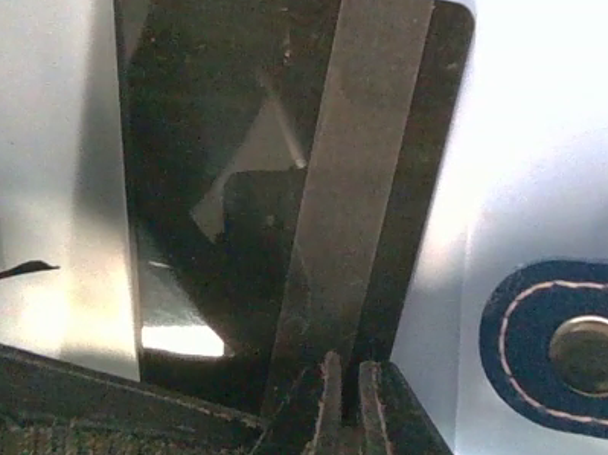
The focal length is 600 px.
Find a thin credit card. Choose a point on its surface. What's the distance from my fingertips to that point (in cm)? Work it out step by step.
Where the fingertips would meet: at (349, 393), depth ≈ 9.6 cm
Thin credit card: at (288, 96), depth ≈ 9.2 cm
Ahead = object depth - fingertip depth = 9.2 - 9.6 = -0.4 cm
Right of the fingertips ≈ -0.9 cm
Down from the fingertips ≈ -4.7 cm
Total distance = √(ahead² + right² + down²) = √((-0.4)² + (-0.9)² + (-4.7)²) = 4.8 cm
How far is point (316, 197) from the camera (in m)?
0.095
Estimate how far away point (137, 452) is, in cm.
7.4
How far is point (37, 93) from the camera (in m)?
0.094
